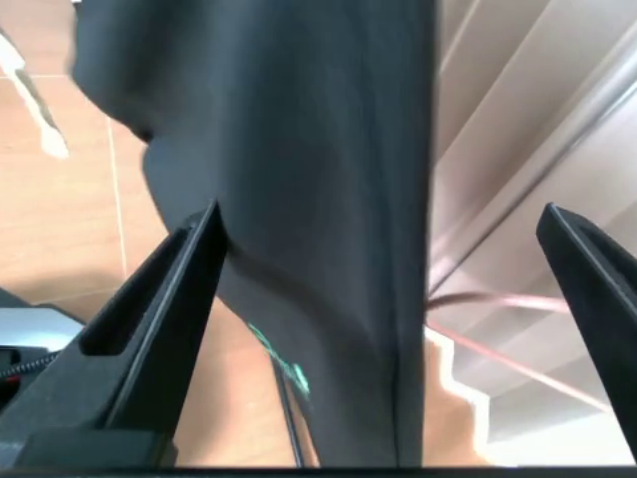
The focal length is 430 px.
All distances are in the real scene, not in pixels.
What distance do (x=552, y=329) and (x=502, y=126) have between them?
1.356 ft

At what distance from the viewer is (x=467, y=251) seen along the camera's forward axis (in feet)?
3.369

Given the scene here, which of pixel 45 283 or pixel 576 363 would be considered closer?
pixel 576 363

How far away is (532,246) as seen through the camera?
81.6 centimetres

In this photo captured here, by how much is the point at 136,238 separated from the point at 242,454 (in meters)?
0.626

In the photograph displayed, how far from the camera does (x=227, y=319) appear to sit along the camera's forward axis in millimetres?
1140

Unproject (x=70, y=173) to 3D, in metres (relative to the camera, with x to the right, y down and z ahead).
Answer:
(-0.699, -0.186, 1.253)

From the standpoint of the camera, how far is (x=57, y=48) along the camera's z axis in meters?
1.456

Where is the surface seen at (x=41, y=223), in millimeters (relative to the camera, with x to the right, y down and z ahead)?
(-725, -40, 1166)

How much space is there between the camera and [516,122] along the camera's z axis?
0.789 m

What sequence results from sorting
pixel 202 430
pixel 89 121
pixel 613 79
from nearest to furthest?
pixel 613 79
pixel 202 430
pixel 89 121

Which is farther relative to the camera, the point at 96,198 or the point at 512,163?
the point at 96,198

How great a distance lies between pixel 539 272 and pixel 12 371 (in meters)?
0.979

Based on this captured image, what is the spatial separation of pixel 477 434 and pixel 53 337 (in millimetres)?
1015

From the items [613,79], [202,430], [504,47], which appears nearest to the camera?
[613,79]

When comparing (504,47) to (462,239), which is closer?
(504,47)

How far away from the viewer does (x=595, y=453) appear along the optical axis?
793mm

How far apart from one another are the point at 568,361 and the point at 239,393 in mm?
737

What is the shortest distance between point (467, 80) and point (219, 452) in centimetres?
98.8

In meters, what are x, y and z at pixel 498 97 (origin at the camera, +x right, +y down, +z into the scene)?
(0.355, -0.280, 0.818)

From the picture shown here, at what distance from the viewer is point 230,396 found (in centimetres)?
104.8

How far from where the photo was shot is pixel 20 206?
1.175 m

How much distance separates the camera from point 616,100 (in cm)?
60.0
